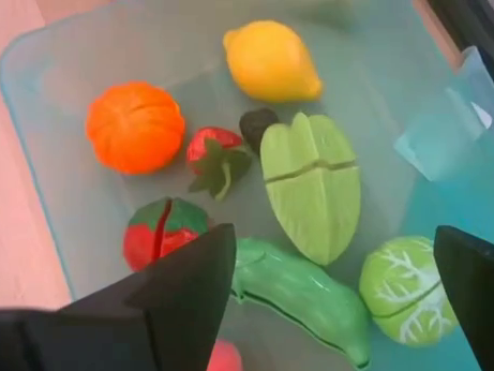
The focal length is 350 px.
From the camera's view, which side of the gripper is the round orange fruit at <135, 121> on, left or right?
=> left
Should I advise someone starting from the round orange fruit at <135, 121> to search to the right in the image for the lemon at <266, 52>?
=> yes
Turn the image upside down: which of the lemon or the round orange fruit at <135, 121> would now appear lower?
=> the lemon
